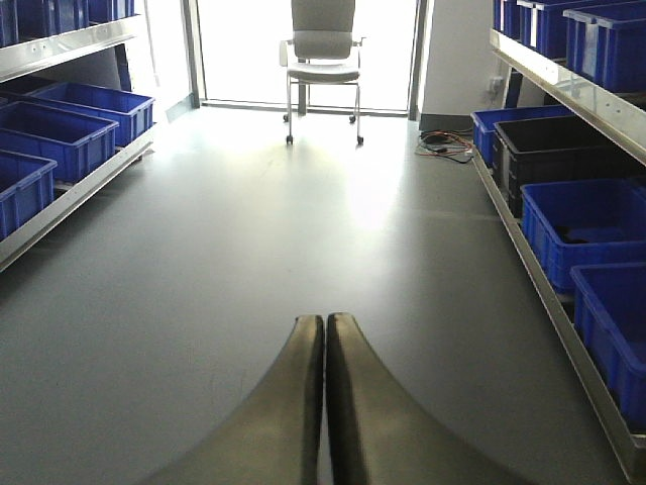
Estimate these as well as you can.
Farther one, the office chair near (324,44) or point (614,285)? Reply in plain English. Looks like the office chair near (324,44).
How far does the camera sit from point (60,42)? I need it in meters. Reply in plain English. Close to 1.88 meters.
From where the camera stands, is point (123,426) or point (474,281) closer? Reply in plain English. Pretty sure it's point (123,426).
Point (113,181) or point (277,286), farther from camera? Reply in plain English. Point (113,181) is the more distant one.
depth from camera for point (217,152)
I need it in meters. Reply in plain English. Point (217,152) sits about 3.12 meters away.
